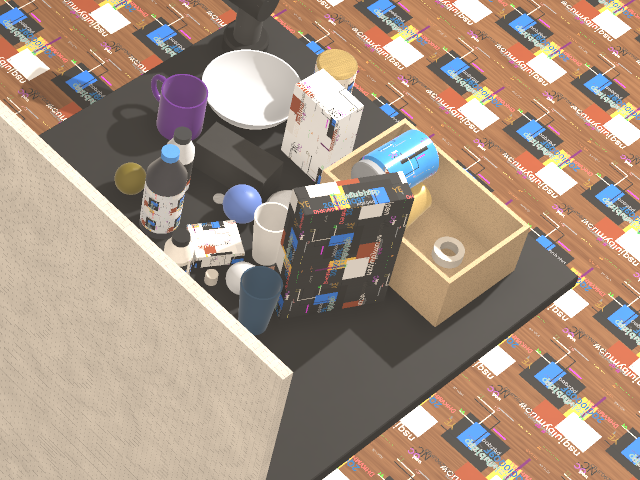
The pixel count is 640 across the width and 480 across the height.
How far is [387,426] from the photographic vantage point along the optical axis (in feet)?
11.46

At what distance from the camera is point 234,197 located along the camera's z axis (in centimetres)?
364.3

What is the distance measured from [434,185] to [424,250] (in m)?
0.12

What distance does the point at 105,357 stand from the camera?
10.910ft

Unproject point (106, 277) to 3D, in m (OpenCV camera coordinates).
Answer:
(-0.315, 0.055, 3.193)

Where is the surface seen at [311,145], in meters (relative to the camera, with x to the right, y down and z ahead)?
(-0.015, -0.163, 3.727)

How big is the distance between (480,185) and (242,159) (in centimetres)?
40.8

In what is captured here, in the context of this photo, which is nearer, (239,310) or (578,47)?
(239,310)

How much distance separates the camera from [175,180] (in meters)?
3.54

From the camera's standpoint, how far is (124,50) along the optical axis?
4.82 meters

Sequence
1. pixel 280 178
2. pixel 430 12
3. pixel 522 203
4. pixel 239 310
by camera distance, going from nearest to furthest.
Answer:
pixel 239 310, pixel 280 178, pixel 522 203, pixel 430 12

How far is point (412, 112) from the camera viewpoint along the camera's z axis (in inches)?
190.73

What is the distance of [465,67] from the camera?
4.96 metres

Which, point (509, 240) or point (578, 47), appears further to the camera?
point (578, 47)

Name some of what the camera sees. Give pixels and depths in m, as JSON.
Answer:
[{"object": "bottle", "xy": [163, 194], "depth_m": 3.549}, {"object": "cup", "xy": [268, 232], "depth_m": 3.558}]

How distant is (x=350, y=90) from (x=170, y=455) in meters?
0.83

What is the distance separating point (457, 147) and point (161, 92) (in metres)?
1.22

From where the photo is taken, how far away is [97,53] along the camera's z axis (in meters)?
4.80
